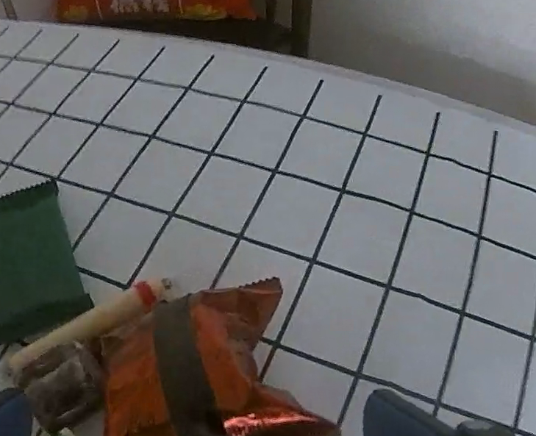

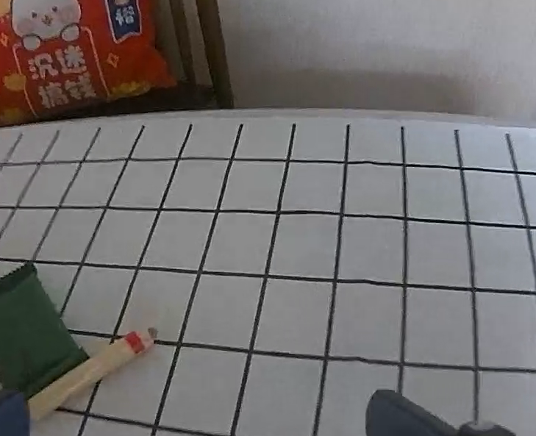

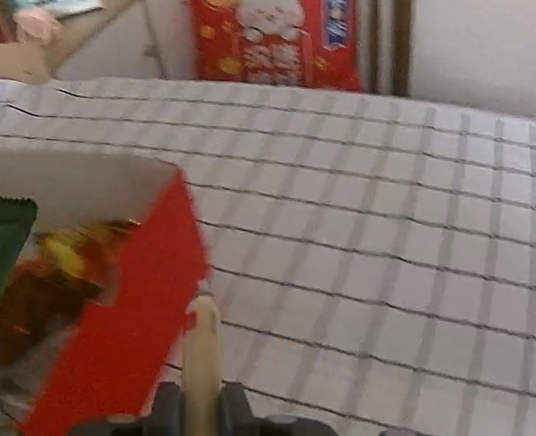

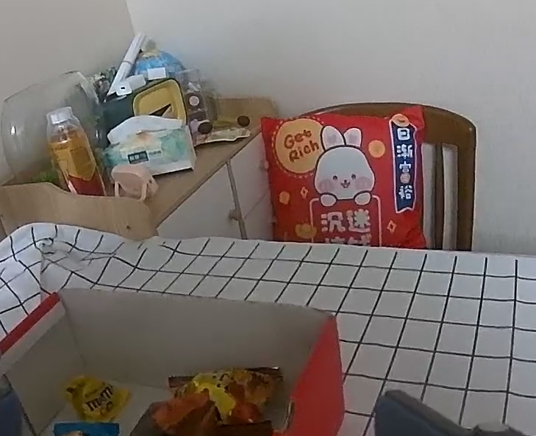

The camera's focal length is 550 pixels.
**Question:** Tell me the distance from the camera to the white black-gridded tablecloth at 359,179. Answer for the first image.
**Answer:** About 11.5 inches.

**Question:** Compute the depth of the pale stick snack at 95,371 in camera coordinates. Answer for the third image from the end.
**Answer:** About 10.2 inches.

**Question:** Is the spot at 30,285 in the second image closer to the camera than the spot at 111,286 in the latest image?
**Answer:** Yep.

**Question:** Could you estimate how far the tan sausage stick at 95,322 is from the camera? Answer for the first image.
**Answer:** About 9.0 inches.

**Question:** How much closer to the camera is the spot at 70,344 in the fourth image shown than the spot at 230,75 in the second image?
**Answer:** 22.9 inches.

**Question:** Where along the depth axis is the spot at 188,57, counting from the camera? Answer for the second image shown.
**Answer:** About 38.4 inches.

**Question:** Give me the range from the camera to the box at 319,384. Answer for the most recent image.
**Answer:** About 14.5 inches.

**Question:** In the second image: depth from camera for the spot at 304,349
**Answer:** About 10.4 inches.

